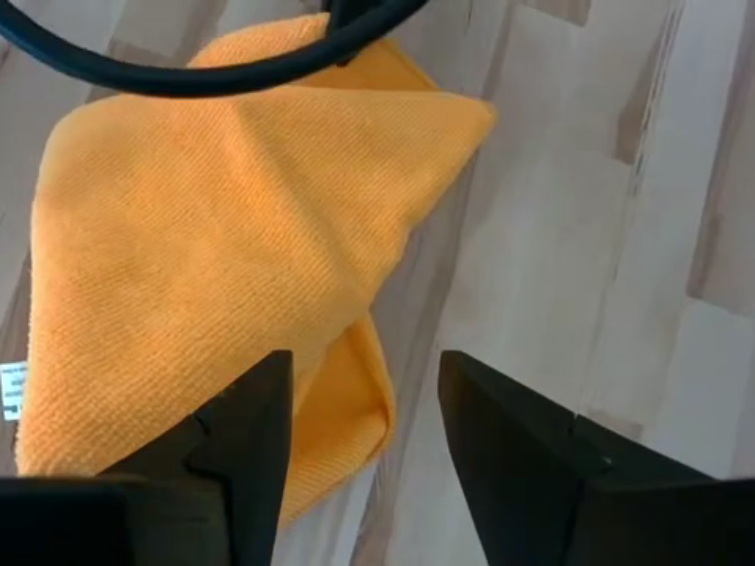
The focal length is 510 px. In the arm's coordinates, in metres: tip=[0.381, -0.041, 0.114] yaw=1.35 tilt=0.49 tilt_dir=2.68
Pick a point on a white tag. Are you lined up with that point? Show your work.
White tag: pixel (11, 370)
Spot straight below the gripper: (317, 362)
Gap right in the picture ≈ -0.132 m
Gap up in the picture ≈ -0.003 m
Picture right, in the arm's axes = (cos(yaw), sin(yaw)) = (cos(1.35), sin(1.35)) = (0.219, 0.976)
Picture up, in the arm's axes = (-sin(yaw), cos(yaw)) = (-0.976, 0.219)
Move = gap right * picture right + gap up * picture up = -0.132 * (0.219, 0.976) + (-0.003) * (-0.976, 0.219) = (-0.026, -0.129) m
New position = tip + move = (0.381, -0.041) + (-0.026, -0.129) = (0.355, -0.170) m
Distance to move = sqrt((-0.026)^2 + (-0.129)^2) = 0.132 m
Lined up (within 0.02 m)? 0.132 >= 0.02, so no
